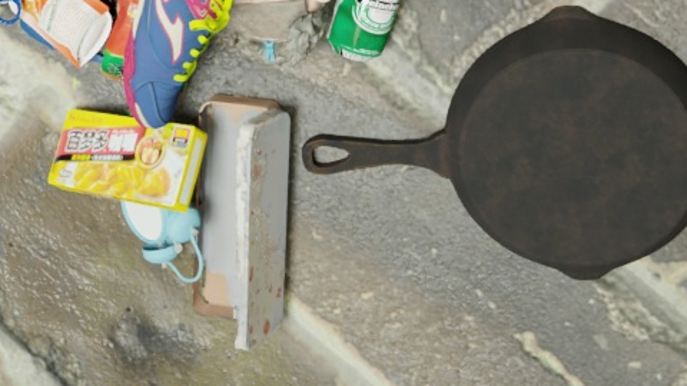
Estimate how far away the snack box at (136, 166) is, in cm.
121.2
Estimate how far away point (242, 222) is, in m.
1.165
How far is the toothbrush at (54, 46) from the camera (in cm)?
125.2
